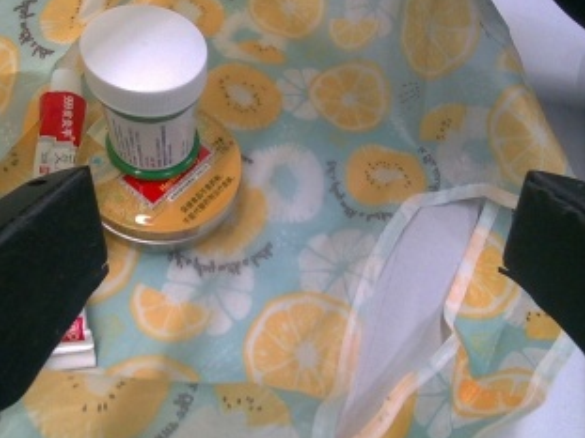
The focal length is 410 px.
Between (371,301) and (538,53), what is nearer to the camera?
(371,301)

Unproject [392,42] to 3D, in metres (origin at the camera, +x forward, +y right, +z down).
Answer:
(0.238, 0.057, -0.102)

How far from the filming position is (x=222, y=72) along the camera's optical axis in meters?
0.236

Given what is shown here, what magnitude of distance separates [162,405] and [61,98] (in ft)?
0.465

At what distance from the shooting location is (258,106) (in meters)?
0.231

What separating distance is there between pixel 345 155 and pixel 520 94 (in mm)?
88

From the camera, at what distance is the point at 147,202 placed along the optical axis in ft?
0.542

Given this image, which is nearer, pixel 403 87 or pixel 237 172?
pixel 237 172

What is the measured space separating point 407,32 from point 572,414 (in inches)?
8.19

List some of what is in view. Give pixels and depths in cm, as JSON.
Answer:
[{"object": "flat round orange tin", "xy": [170, 194], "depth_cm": 16.9}, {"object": "white-capped jar", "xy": [151, 91], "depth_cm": 12.6}, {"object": "orange-slice bag", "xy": [330, 126], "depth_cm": 23.5}, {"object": "small red-and-white tube", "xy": [59, 121], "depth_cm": 17.8}]

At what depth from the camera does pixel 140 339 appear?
162 mm

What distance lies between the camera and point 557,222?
0.076m

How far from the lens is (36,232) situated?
65 millimetres

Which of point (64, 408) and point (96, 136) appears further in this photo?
point (96, 136)

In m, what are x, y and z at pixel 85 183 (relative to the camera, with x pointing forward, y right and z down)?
(0.078, -0.040, -0.007)

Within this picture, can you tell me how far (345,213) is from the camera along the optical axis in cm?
21.1

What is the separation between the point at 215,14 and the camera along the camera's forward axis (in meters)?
0.257

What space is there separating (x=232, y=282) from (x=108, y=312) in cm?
5.3
